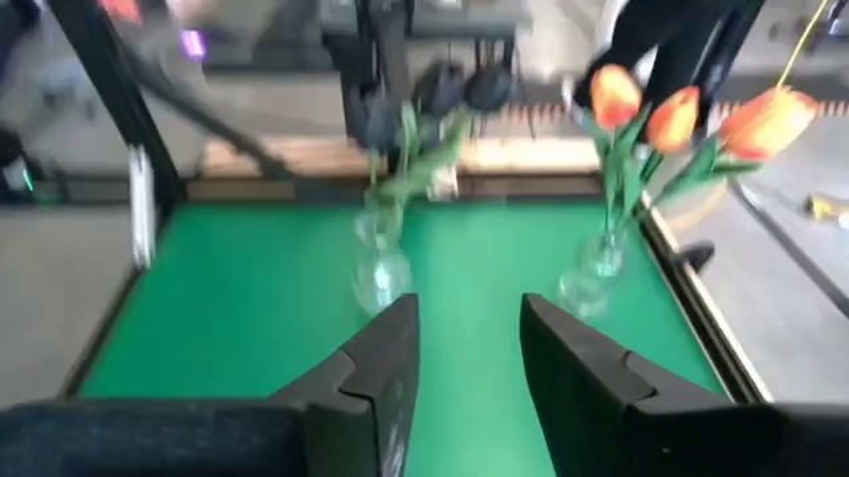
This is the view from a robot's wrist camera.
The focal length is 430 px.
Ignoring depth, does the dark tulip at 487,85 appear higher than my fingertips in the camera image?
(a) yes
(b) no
a
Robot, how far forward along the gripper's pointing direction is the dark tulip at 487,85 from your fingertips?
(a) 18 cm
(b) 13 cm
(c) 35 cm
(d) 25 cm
d
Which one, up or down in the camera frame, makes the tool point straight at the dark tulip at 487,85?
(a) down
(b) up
b
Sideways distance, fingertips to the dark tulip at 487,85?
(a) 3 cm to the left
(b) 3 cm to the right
b
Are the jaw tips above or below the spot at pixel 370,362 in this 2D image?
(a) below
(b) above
b
